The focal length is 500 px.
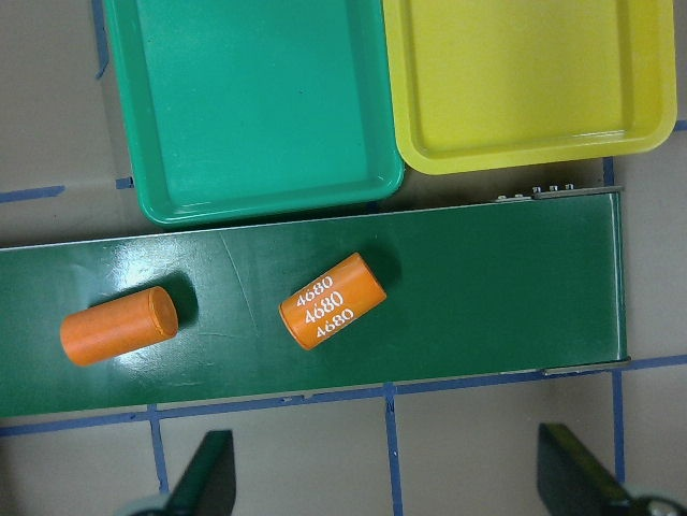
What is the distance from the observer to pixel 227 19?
0.47 metres

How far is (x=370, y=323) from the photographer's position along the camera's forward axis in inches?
17.15

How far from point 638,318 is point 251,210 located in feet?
1.32

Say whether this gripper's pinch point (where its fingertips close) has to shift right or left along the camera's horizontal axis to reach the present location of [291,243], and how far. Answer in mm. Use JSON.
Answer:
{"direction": "left", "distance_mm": 58}

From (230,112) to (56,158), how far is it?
0.18 meters

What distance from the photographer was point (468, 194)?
1.621 ft

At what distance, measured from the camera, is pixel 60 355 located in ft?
1.44

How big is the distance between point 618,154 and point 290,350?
0.35 m

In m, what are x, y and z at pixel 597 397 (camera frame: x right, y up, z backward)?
(0.261, -0.144, -0.517)

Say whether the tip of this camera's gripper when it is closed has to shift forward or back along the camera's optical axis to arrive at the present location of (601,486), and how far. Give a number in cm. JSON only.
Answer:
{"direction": "back", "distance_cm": 5.0}

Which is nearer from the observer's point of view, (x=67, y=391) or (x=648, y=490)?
(x=67, y=391)

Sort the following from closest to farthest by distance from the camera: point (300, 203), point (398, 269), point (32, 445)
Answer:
point (398, 269)
point (300, 203)
point (32, 445)

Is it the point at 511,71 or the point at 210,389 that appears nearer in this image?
the point at 210,389

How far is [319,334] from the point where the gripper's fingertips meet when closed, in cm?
25.4

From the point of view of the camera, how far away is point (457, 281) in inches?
16.98

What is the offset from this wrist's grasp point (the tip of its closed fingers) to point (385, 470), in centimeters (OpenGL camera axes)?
(3.0, -16.4, -36.2)

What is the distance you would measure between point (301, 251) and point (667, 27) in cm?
38.8

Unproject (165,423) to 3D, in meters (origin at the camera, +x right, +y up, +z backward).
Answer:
(-0.186, -0.170, -0.516)

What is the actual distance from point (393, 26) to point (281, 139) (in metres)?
0.14

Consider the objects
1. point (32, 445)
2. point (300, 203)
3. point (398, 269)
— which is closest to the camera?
point (398, 269)

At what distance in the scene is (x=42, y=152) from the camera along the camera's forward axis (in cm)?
48.8

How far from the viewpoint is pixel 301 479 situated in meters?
0.52

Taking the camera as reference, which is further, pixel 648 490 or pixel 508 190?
pixel 648 490

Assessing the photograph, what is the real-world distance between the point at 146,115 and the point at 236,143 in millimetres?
87

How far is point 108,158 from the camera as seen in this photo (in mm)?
489

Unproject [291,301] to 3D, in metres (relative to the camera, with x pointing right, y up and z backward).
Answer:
(-0.045, -0.036, -0.413)

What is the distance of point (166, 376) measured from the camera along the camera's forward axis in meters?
0.44
